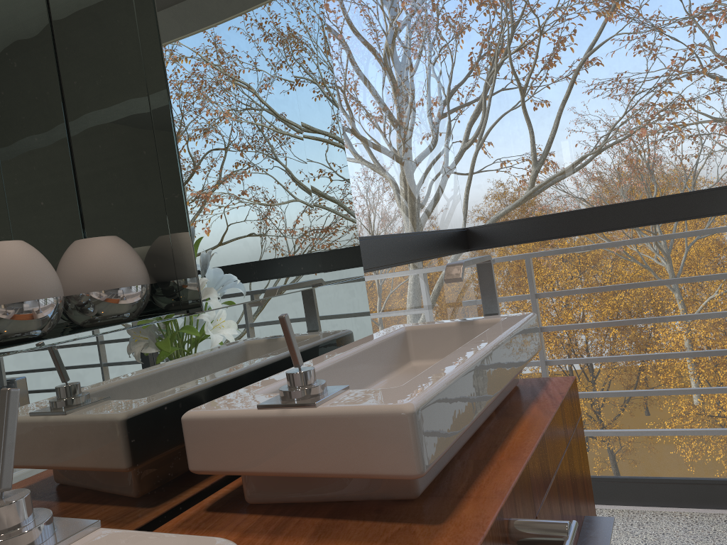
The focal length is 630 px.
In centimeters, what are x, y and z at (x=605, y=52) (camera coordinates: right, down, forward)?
(162, -143, 421)

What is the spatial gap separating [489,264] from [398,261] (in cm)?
32

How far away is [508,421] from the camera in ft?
3.61

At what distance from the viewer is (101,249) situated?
919 millimetres

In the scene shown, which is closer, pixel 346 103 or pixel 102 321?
pixel 102 321

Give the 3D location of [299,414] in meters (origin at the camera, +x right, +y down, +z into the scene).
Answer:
(-0.08, 0.18, 0.78)

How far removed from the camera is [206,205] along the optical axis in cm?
103

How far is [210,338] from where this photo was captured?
1026 mm

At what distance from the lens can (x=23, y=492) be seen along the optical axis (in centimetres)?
47

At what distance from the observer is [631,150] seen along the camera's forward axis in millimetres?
17122

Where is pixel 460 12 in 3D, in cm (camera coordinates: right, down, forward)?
(265, -694, 1720)

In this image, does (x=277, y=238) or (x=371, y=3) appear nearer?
(x=277, y=238)

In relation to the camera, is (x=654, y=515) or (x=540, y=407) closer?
(x=540, y=407)

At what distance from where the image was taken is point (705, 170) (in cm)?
378

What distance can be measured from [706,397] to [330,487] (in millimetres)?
33673

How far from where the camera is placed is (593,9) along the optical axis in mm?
4249

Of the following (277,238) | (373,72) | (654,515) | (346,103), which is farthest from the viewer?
(346,103)

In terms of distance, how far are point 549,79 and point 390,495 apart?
4254 mm

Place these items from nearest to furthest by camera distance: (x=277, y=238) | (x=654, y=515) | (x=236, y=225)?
(x=236, y=225) < (x=277, y=238) < (x=654, y=515)

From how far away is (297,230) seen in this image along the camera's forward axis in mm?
1271

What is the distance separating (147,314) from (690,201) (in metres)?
1.82

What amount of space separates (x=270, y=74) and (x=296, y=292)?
437 mm

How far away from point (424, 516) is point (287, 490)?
0.69 feet
